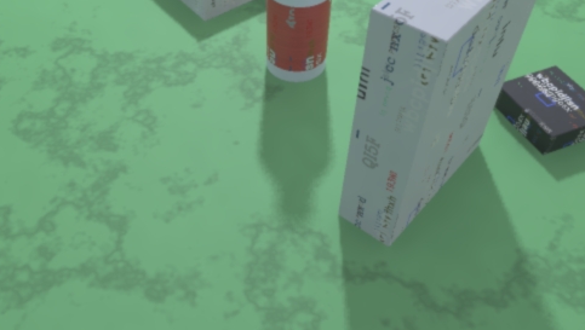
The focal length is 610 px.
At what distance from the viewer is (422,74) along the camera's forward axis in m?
0.409

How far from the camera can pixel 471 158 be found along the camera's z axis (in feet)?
2.051

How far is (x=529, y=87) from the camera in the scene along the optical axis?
0.657 metres

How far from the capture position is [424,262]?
543 mm

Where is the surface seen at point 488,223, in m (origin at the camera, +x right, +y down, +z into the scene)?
(0.176, 0.053, 0.574)

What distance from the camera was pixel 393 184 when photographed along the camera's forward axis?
1.626ft

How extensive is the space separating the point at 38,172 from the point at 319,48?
1.064 ft

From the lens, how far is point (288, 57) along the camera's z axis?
2.191ft

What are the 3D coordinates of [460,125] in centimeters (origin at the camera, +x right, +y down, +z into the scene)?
(13.9, -3.3, 52.8)

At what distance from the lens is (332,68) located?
2.331 ft

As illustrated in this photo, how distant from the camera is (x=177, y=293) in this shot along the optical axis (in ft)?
1.677
